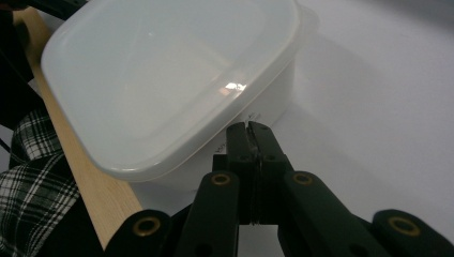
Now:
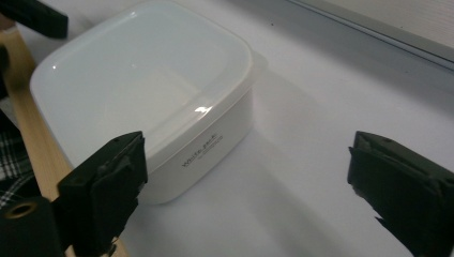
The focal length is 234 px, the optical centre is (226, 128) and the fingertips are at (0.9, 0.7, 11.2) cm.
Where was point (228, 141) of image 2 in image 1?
[267, 118]
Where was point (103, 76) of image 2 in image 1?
[118, 49]
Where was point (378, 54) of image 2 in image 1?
out of view
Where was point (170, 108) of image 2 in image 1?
[198, 86]
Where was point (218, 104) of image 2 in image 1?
[257, 78]
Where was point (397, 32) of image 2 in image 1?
out of view
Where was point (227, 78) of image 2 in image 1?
[267, 44]
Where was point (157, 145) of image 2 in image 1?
[187, 131]
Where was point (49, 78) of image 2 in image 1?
[61, 55]
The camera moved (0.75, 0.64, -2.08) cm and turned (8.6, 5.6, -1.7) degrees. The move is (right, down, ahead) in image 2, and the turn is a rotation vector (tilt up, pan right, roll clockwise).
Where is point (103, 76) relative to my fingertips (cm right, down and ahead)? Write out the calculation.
Match in image 1: (118, 49)
Lens distortion: small
With the camera's turn undone = (118, 49) rotated by (-8.6, -5.6, 1.7) degrees = (96, 80)
Parallax in x = 96 - 103 = -7 px, too small to triangulate
Depth by eye ~ 14.2 cm
Right of the camera = (x - centre x) * depth / focal length = (103 - 226) * 14.2 / 234 = -7.5 cm
Down from the camera = (y - centre y) * depth / focal length = (76 - 128) * 14.2 / 234 = -3.2 cm
From the fingertips = (right, down, depth) - fingertips = (-7.5, -3.2, 14.2) - (0.9, 0.7, 11.2) = (-8.4, -3.9, 3.0) cm
Is that point where the fingertips would close? no
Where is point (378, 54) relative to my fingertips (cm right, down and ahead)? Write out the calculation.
Match in image 1: out of view, so can't triangulate
Depth by eye ~ 19.7 cm
Right of the camera ~ 13.0 cm
Down from the camera ~ -6.3 cm
From the fingertips = (right, down, depth) - fingertips = (13.0, -6.3, 19.7) - (0.9, 0.7, 11.2) = (12.1, -7.0, 8.5) cm
Is that point where the fingertips would close? no
